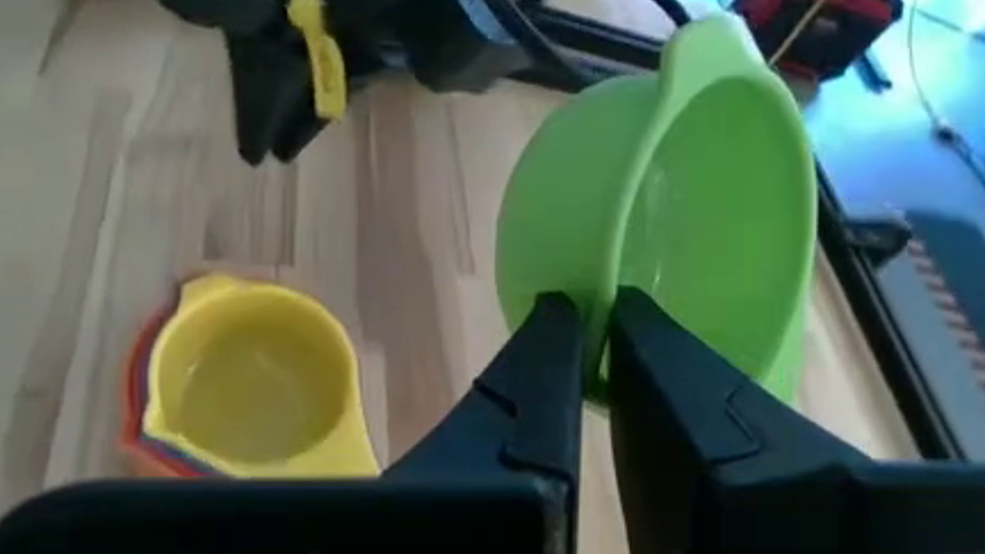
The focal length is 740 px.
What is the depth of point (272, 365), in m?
0.294
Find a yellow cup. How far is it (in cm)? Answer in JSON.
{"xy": [249, 402], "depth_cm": 28.9}
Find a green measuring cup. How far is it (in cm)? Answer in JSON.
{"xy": [605, 229], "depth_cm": 10.5}
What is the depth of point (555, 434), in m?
0.064
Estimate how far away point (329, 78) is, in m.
0.298
